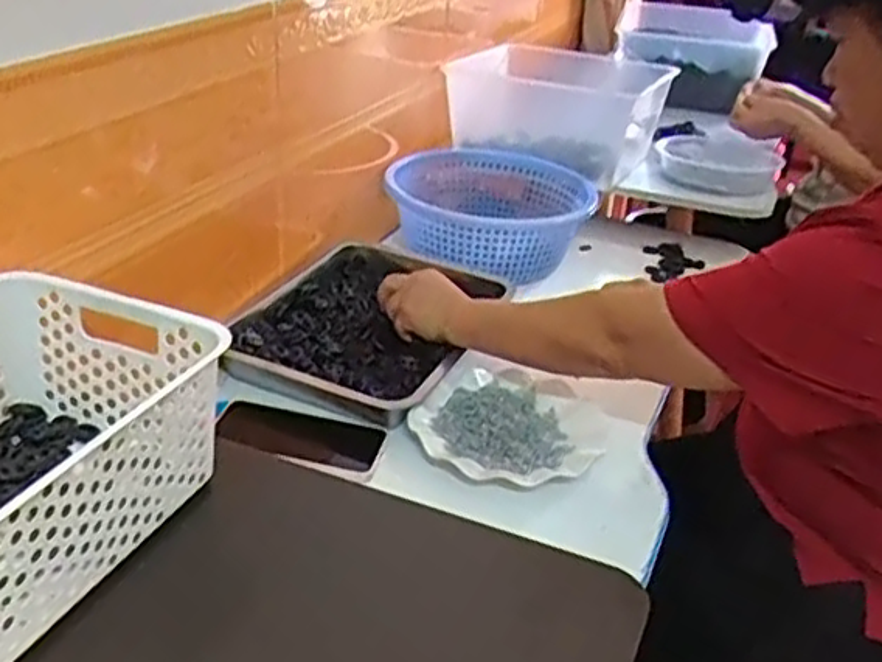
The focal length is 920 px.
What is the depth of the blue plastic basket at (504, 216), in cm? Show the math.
Endpoints: (384, 173), (576, 234)
Actual span ≈ 28.1 cm
Span in the image = √((576 − 384)² + (234 − 173)²) = 201 px
Depth = focal length × actual span ÷ span in the image = 920 × 28.1 ÷ 201 = 128.6 cm
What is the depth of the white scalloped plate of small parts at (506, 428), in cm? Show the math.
Endpoints: (424, 401), (601, 456)
Actual span ≈ 17.8 cm
Span in the image = √((601 − 424)² + (456 − 401)²) = 185 px
Depth = focal length × actual span ÷ span in the image = 920 × 17.8 ÷ 185 = 88.5 cm
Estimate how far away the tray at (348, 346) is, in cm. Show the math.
Endpoints: (222, 367), (510, 289)
Actual span ≈ 32.8 cm
Span in the image = √((510 − 222)² + (367 − 289)²) = 298 px
Depth = focal length × actual span ÷ span in the image = 920 × 32.8 ÷ 298 = 101.3 cm
